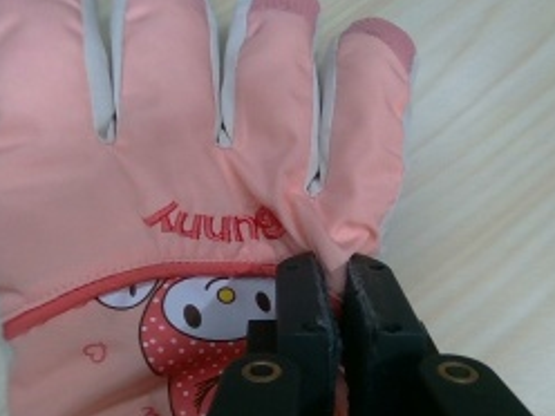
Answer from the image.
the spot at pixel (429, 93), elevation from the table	0 inches
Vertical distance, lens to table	6 inches
